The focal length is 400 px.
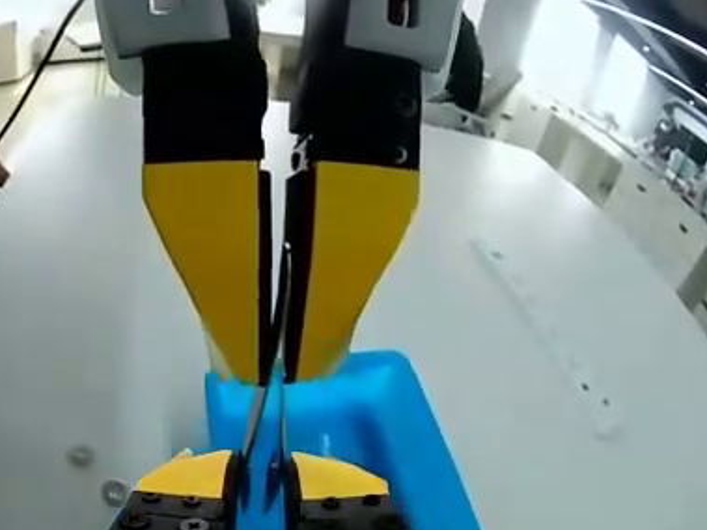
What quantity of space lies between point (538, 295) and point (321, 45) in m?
0.450

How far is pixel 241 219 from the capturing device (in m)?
0.067

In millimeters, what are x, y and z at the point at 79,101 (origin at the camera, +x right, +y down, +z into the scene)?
(-492, -319, 561)

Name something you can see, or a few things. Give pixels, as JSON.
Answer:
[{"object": "thin dark tweezers", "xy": [256, 415]}]

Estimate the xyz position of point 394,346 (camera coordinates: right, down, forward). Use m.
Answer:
(0.034, 0.065, 0.315)

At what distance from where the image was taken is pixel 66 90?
8.122 ft

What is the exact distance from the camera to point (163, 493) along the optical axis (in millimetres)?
69

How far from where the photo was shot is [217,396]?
178mm

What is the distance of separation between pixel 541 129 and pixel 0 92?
4.762 metres

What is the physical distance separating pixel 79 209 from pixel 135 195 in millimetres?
66

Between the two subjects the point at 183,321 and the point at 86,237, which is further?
the point at 86,237

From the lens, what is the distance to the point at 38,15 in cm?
248.6

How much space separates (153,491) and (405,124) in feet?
0.304

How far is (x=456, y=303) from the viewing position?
1.255 feet

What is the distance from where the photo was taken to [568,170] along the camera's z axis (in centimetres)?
280.3

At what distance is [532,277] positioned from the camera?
47.3 centimetres

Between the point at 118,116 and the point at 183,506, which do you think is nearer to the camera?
the point at 183,506

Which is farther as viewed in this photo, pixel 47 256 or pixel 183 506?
pixel 47 256
